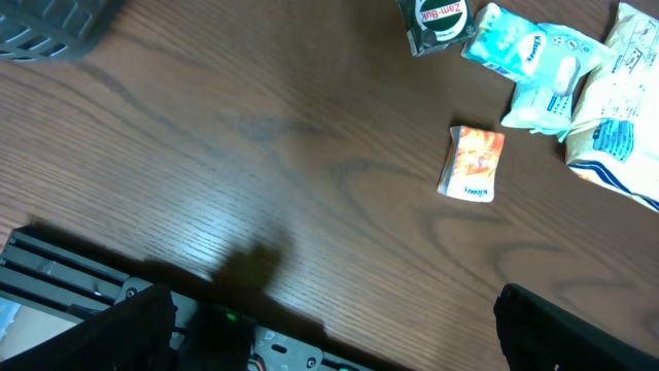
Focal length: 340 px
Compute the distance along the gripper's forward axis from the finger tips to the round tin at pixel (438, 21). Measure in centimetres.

Close to 29.7 cm.

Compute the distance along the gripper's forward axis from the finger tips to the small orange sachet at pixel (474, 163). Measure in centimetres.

Close to 24.0 cm.

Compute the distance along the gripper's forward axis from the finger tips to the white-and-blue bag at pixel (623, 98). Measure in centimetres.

Close to 28.8 cm.

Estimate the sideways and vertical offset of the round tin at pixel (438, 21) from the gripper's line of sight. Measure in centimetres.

Shift it 10.5 cm to the right and 7.4 cm up.

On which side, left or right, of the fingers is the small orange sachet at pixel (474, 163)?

Right, I think.

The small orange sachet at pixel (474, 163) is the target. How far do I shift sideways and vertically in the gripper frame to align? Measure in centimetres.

Aligning the claw with the small orange sachet at pixel (474, 163) in the tool frame takes 14.3 cm to the right and 5.4 cm down.

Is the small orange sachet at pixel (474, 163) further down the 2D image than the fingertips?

No.

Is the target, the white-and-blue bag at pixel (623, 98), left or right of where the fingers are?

For the white-and-blue bag at pixel (623, 98), it's right.

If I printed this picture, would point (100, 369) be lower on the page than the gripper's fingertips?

Yes.

